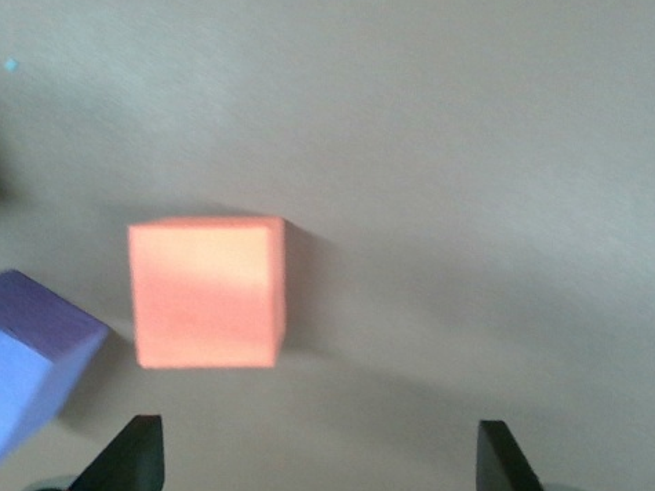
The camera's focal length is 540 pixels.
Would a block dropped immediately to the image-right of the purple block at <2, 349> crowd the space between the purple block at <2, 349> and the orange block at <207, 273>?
yes
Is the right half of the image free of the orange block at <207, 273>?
yes
